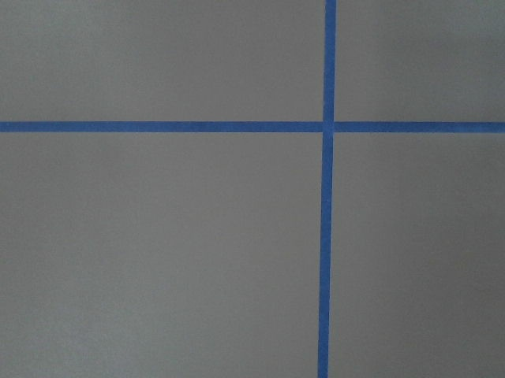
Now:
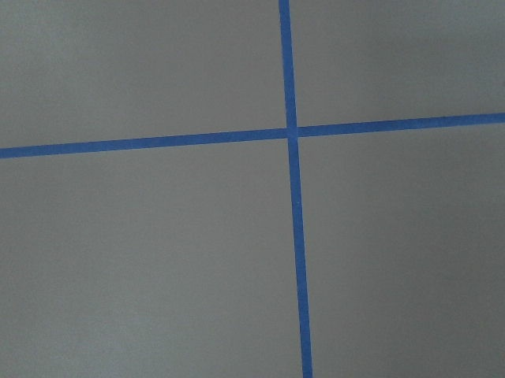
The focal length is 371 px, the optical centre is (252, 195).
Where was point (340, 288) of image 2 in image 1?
[364, 293]
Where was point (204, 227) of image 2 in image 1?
[228, 219]
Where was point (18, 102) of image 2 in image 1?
[43, 73]
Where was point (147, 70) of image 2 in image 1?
[181, 49]
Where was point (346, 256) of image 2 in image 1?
[372, 260]
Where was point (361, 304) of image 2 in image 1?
[384, 310]
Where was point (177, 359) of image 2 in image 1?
[189, 352]
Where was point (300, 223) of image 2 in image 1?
[328, 222]
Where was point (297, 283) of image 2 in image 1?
[320, 284]
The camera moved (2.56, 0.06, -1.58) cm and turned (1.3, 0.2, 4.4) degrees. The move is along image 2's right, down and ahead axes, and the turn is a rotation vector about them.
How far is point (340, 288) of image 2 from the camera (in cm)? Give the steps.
Match in image 1: (364, 293)
Lens distortion: small
With the camera's turn undone = (364, 293) rotated by (-1.3, -0.2, -4.4) degrees = (371, 293)
Shift in x = 371 − 340 = 31 px
Pixels from centre = 371 − 252 = 119 px
Depth = (focal length × move right − pixels from centre × move ahead) / shift = (371 × 2.56 − 119 × (-1.58)) / 31 = (949.76 − (-188.02)) / 31 = 1137.78 / 31 = 36.7 cm
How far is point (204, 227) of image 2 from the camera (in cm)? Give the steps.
Match in image 1: (228, 219)
Lens distortion: small
With the camera's turn undone = (228, 219) rotated by (-1.3, -0.2, -4.4) degrees = (229, 229)
Shift in x = 229 − 204 = 25 px
Pixels from centre = 229 − 252 = -23 px
Depth = (focal length × move right − pixels from centre × move ahead) / shift = (371 × 2.56 − (-23) × (-1.58)) / 25 = (949.76 − 36.34) / 25 = 913.42 / 25 = 36.5 cm
